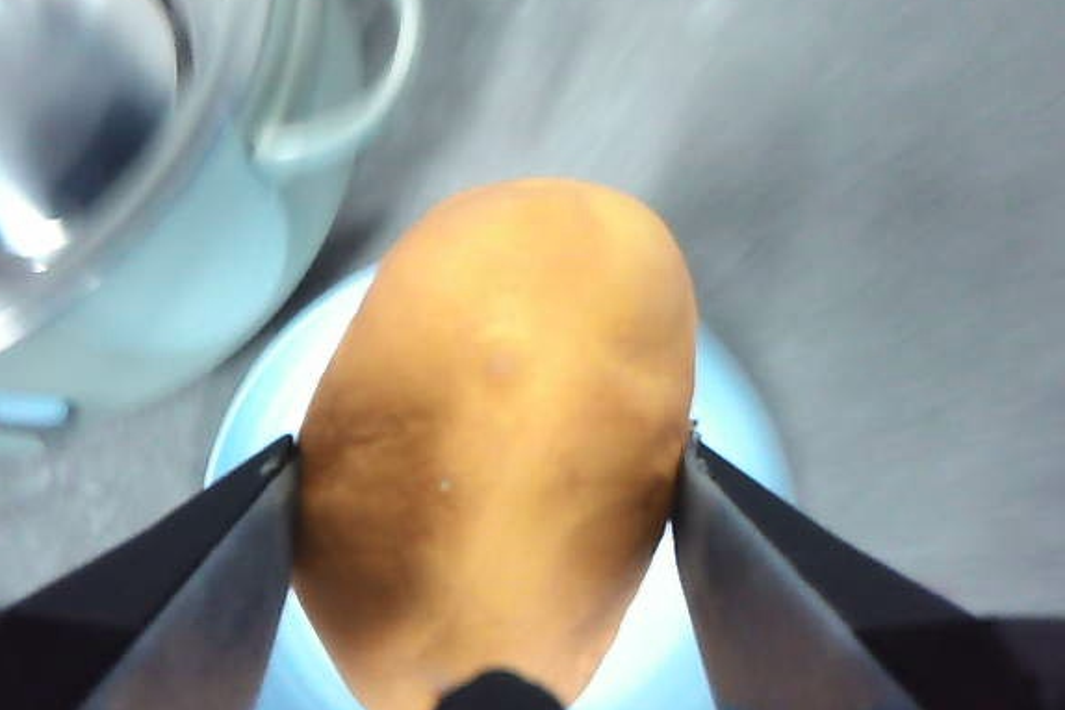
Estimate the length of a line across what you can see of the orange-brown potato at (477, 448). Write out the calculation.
True span ≈ 5.3 cm
Opposite edges: (322, 382), (663, 528)
Span in pixels = sqrt((663 - 322)^2 + (528 - 382)^2) = 371 px
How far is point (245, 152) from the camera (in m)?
0.216
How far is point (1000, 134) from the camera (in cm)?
34.0
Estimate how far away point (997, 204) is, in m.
0.335
